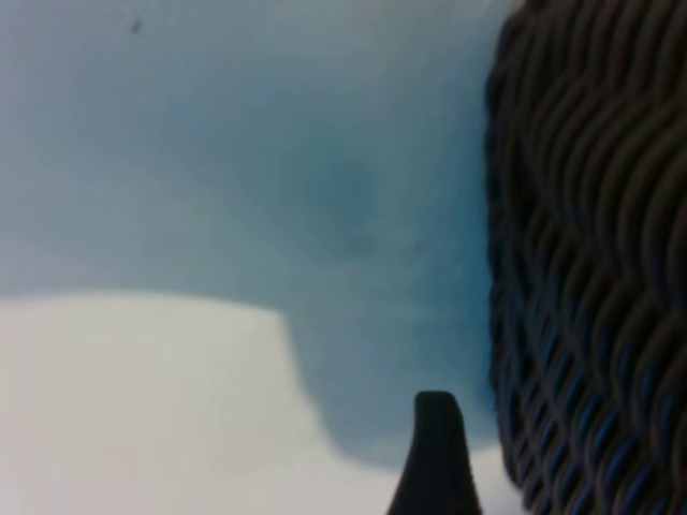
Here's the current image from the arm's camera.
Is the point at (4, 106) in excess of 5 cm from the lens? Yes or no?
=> yes
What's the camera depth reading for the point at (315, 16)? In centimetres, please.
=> approx. 11.6 cm
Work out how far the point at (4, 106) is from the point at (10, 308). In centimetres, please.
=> approx. 4.9 cm
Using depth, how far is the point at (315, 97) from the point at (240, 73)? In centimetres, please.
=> approx. 1.7 cm
